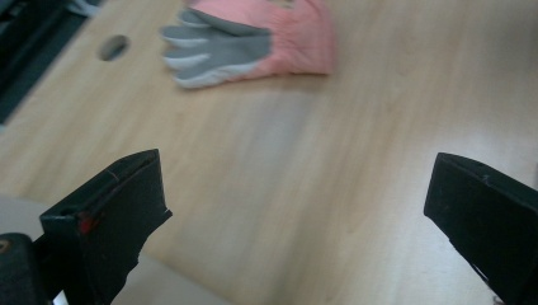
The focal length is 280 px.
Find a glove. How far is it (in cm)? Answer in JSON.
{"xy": [256, 41], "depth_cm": 29.8}
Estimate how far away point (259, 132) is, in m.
0.30
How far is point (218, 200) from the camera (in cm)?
27.8
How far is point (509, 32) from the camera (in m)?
0.29
